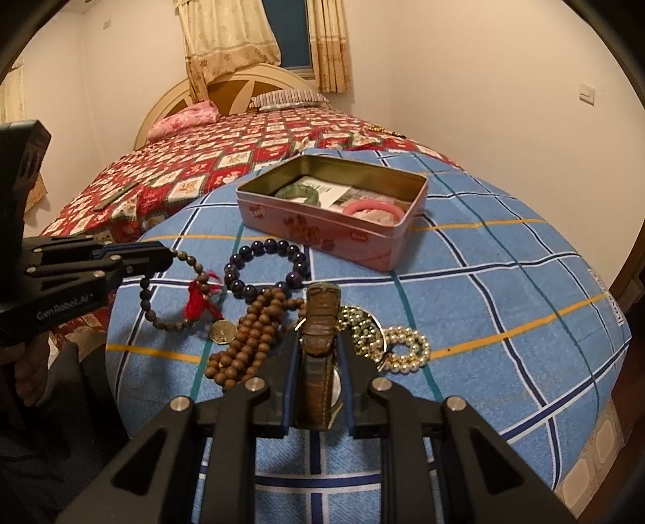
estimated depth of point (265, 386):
0.075 metres
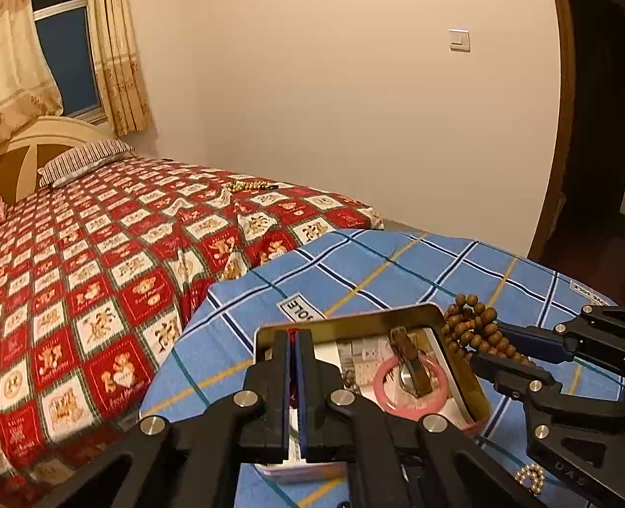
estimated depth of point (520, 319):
0.313 metres
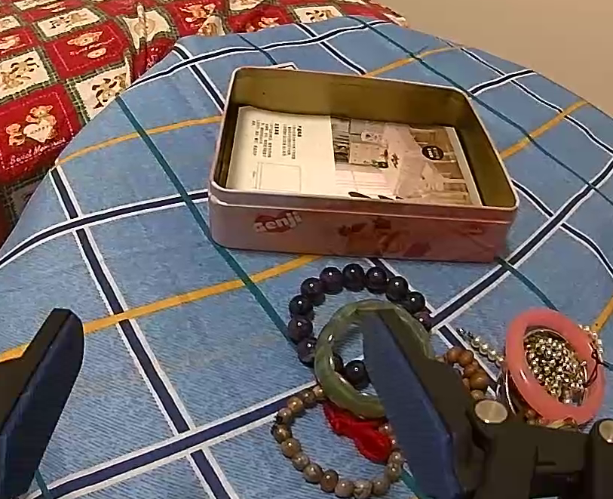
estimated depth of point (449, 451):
0.073 metres
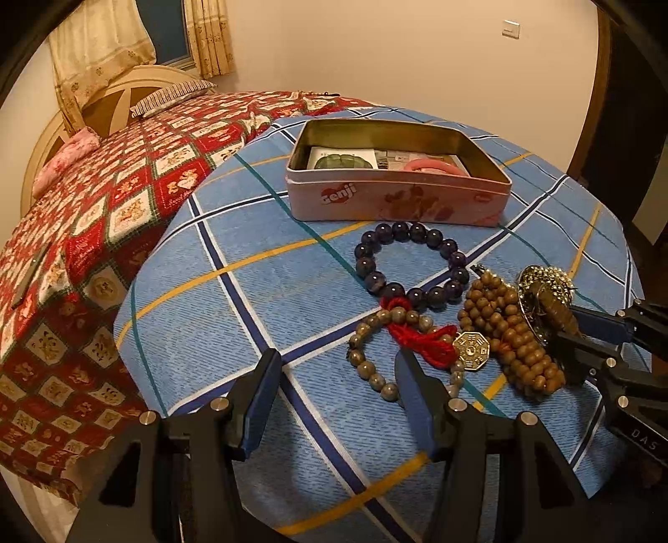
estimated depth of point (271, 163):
0.269 metres
